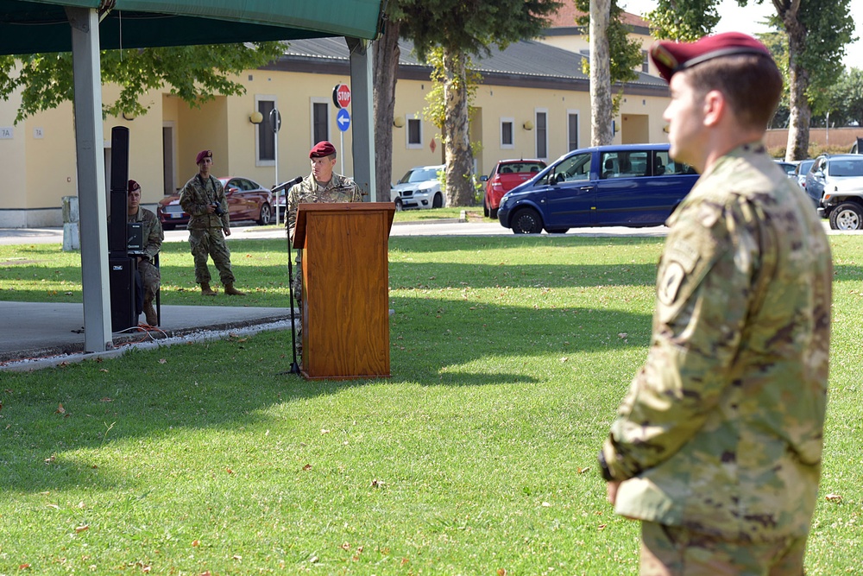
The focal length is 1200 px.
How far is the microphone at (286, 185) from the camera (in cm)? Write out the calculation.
Edge pixels: (271, 191), (302, 179)
Physical size parallel to the image plane ≈ 26.6 cm
Size in the image = √((302 − 271)² + (191 − 179)²) = 33 px
Distance from the camera = focal length × physical size ÷ size in the image = 1200 × 26.6 ÷ 33 = 967.3 cm
